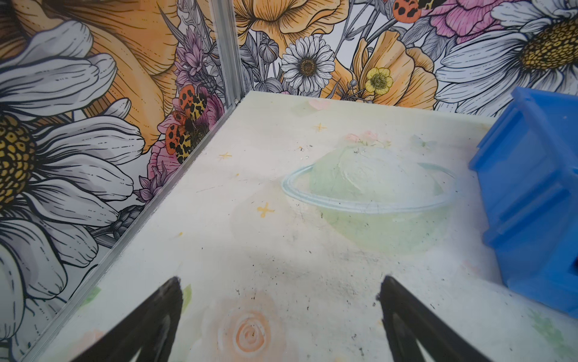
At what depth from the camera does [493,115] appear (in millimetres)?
448

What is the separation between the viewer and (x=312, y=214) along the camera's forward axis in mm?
282

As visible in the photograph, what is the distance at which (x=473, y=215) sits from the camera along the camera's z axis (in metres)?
0.276

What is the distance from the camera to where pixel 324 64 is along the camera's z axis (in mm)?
486

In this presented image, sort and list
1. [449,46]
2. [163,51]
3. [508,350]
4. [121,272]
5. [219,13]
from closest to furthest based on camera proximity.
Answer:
[508,350], [121,272], [163,51], [449,46], [219,13]

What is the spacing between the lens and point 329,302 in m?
0.209

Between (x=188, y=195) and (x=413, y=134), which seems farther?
(x=413, y=134)

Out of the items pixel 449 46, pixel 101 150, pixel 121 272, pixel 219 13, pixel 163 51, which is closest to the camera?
pixel 121 272

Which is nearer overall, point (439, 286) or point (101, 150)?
point (439, 286)

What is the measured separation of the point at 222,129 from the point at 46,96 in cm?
25.2

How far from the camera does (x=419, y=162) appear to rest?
349mm

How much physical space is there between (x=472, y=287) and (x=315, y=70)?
0.470 metres

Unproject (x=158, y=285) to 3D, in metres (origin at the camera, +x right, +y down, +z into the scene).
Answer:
(-0.138, 0.113, 0.224)

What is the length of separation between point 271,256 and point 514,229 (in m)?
0.258

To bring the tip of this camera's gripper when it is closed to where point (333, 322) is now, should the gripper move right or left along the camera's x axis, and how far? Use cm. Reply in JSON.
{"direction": "right", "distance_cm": 4.9}

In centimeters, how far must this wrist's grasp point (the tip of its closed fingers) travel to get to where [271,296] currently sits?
13.8

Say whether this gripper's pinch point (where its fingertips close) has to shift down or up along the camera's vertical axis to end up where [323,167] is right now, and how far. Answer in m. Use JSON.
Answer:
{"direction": "up", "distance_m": 0.064}

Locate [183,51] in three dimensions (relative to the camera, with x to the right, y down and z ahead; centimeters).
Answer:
(-18.7, -21.6, 37.8)

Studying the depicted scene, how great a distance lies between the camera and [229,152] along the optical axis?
0.380 m

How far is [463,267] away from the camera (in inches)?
9.04

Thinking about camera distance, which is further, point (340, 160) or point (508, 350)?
point (340, 160)

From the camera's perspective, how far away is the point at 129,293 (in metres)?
0.218

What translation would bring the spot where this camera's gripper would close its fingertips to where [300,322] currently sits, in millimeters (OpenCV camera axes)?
(17, 83, 103)

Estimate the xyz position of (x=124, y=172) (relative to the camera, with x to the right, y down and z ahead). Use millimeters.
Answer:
(-238, -5, 304)

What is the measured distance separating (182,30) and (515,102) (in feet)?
1.708

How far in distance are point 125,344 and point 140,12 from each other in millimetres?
381

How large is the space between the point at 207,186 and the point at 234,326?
0.187 m
